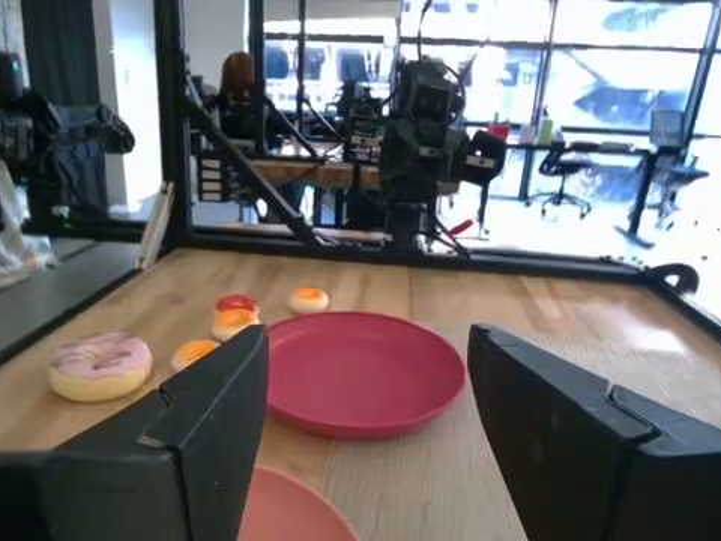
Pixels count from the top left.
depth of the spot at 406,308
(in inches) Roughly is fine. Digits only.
24
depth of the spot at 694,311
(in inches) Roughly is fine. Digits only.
25
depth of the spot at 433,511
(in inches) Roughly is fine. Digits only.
12
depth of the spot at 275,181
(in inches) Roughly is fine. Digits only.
73
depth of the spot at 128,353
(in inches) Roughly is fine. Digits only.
16
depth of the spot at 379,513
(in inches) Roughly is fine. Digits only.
12
